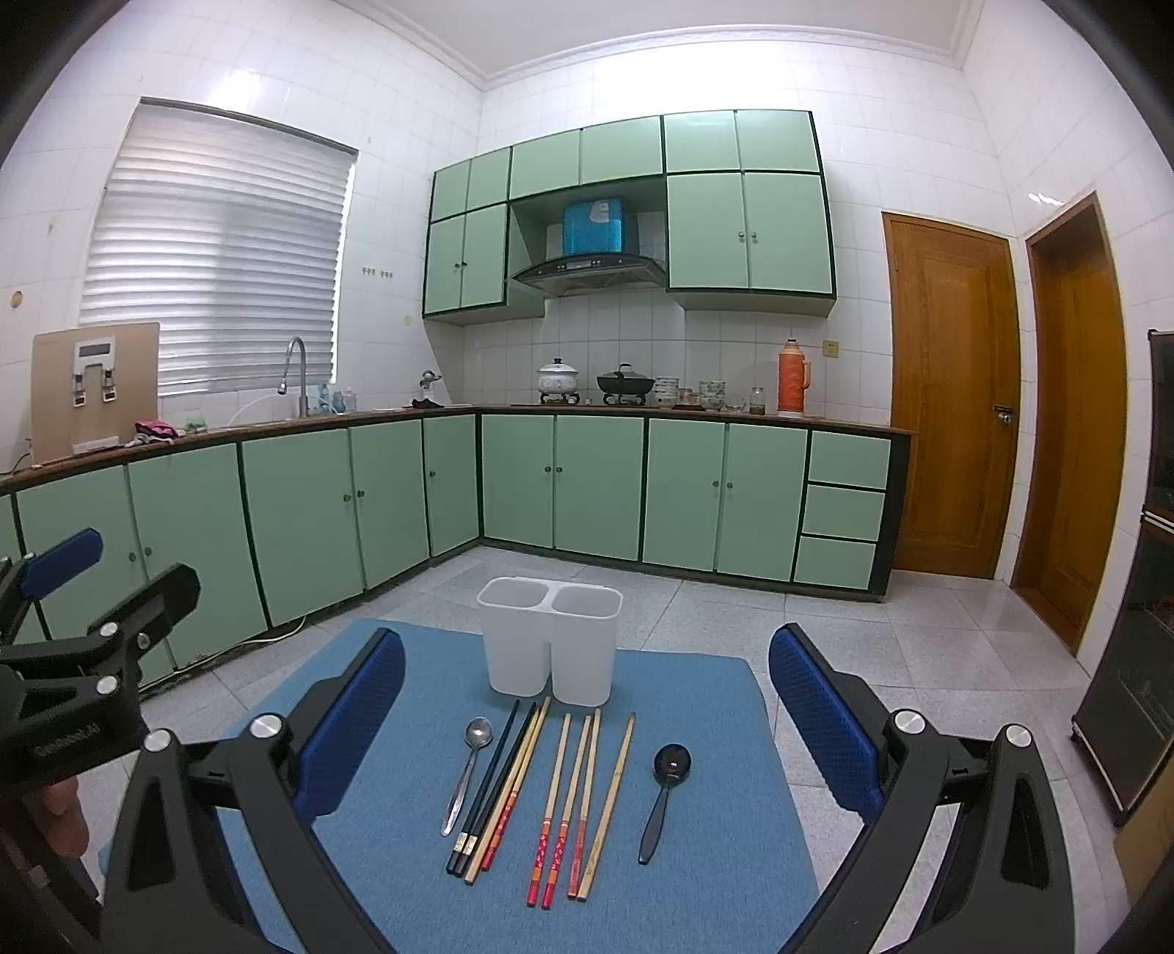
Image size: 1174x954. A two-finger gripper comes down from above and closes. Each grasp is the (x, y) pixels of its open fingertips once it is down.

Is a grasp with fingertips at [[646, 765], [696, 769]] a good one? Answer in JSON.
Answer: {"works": true}

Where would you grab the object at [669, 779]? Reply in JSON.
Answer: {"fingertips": [[631, 767], [710, 776]]}

